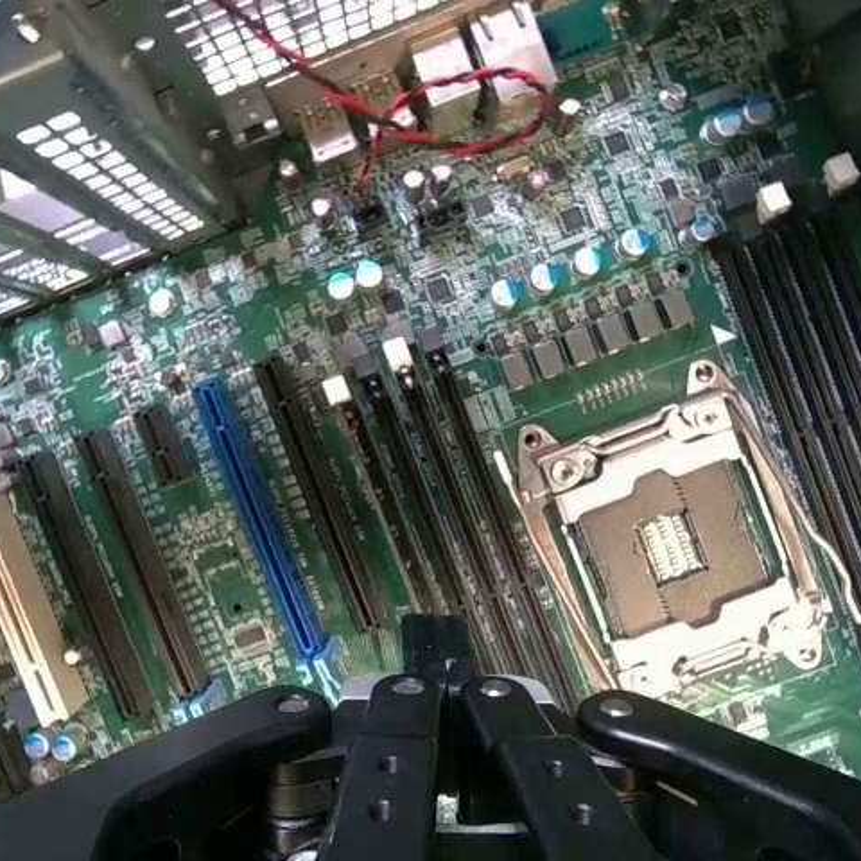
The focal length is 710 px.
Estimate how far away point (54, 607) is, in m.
0.23
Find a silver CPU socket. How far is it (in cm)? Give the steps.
Position in the image: (675, 539)
Endpoints: (629, 424), (720, 669)
Apparent size = sqrt((720 - 629)**2 + (669 - 424)**2) = 261 px
Actual size ~ 8.2 cm
Distance = focal length * actual size / apparent size = 710 * 8.2 / 261 = 22.3 cm
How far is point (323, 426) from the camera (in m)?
0.22
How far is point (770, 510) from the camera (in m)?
0.22
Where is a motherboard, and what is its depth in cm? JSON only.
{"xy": [257, 323], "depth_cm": 22.4}
